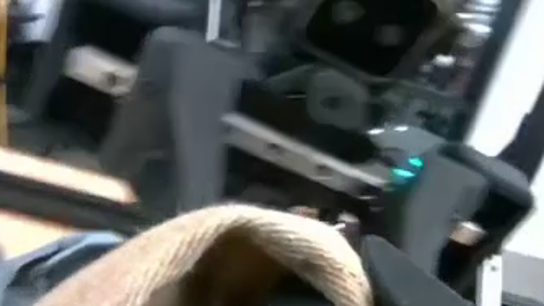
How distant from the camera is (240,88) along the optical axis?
190mm

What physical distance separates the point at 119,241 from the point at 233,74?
0.35 meters

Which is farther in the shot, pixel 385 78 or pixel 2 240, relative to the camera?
pixel 2 240

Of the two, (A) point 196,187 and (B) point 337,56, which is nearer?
(A) point 196,187

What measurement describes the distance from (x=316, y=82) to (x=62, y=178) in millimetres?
651

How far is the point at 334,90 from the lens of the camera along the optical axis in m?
0.21

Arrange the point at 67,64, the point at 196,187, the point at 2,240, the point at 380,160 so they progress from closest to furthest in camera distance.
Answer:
the point at 196,187, the point at 67,64, the point at 380,160, the point at 2,240

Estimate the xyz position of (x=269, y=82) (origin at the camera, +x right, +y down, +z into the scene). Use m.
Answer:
(-0.001, -0.027, 0.200)

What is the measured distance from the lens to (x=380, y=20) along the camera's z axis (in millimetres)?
189

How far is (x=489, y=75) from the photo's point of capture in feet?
12.15

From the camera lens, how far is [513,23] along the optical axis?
359.1cm

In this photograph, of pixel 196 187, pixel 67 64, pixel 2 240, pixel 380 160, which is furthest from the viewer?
pixel 2 240

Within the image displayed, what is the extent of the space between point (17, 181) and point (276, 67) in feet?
2.02

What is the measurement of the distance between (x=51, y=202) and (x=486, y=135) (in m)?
3.63

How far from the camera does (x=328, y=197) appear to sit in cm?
20.5

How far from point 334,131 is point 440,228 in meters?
0.06

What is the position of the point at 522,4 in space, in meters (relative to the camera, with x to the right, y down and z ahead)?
(1.715, -1.021, 3.546)

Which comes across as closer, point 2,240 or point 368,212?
point 368,212

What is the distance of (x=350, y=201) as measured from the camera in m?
0.21

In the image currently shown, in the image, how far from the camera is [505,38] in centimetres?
363.5

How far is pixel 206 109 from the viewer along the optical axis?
0.17 m

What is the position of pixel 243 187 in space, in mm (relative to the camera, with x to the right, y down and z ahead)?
(-11, 14, 206)

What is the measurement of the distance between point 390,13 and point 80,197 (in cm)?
62.7
